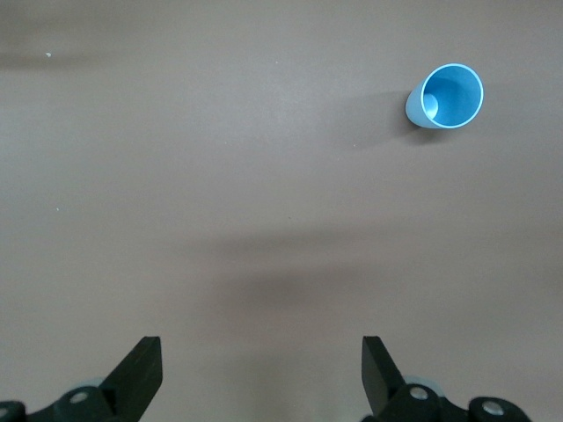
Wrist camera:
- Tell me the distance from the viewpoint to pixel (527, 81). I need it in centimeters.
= 52.3
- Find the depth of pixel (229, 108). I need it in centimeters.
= 54.0
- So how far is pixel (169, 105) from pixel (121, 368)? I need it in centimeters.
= 49.6
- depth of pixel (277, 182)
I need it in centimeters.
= 55.9
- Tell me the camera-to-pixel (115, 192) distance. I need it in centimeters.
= 56.9
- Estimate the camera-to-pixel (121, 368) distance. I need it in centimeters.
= 12.1
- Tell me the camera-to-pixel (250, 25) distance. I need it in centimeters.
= 51.8
